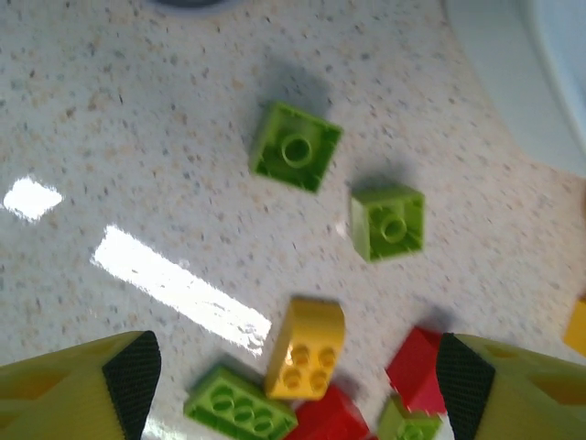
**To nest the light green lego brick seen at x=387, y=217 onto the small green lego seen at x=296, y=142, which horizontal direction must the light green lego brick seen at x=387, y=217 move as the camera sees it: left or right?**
left

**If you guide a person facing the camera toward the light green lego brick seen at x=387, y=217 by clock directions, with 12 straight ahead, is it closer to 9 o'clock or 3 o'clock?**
9 o'clock

